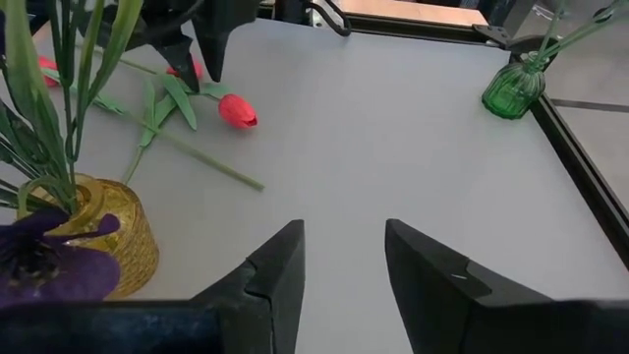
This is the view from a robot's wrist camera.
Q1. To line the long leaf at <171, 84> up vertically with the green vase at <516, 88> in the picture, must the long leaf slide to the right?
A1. yes

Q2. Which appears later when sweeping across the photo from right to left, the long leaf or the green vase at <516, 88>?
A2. the long leaf

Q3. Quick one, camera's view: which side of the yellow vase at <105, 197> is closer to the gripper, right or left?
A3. right

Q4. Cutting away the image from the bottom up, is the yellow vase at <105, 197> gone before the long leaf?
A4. yes

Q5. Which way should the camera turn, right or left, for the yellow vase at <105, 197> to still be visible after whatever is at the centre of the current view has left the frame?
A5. left

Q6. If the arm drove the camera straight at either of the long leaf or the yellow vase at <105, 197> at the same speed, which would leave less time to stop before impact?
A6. the yellow vase

